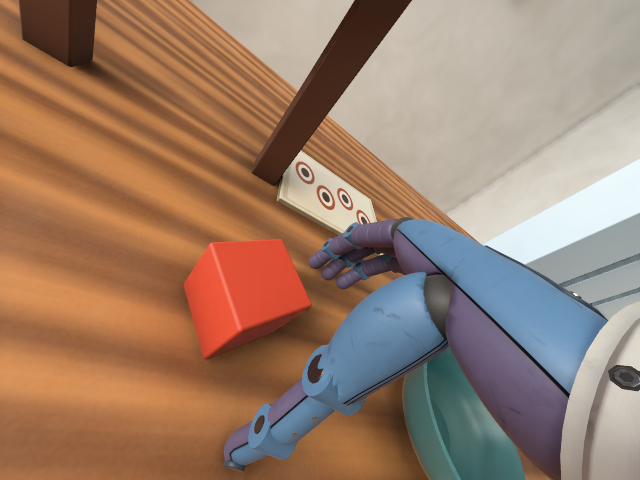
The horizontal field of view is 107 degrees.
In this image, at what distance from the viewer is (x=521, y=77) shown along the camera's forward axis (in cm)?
197.7

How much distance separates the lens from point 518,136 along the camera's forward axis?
2336 millimetres

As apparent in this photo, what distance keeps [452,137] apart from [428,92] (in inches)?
21.02

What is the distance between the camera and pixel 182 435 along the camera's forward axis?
0.11 metres

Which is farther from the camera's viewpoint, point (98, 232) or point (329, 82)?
point (329, 82)

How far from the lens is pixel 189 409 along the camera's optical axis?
0.12 meters

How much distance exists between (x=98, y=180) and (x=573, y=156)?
3275 mm

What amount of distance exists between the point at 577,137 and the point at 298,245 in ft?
10.72

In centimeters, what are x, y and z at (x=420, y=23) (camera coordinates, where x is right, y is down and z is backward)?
(72.6, -156.5, -172.2)

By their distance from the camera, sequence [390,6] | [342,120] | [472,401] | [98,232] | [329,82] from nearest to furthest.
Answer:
[98,232]
[390,6]
[329,82]
[472,401]
[342,120]

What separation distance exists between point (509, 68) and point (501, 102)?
260mm

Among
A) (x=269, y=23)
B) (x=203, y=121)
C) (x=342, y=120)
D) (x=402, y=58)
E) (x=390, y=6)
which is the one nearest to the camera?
(x=390, y=6)

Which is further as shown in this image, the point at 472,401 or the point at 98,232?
the point at 472,401

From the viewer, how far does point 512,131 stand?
229.9 centimetres

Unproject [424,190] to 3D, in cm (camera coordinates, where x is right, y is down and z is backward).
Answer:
(121.8, -57.7, -277.6)

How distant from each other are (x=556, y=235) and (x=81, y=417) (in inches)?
18.43

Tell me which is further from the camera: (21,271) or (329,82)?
(329,82)

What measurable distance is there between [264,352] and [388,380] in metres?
0.10

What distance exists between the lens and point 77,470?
3.59 inches

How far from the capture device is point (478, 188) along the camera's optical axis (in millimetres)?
2771

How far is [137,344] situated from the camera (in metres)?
0.12

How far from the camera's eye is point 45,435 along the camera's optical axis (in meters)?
0.09

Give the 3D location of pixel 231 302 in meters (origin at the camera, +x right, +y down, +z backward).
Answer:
(-0.043, 0.030, -0.115)
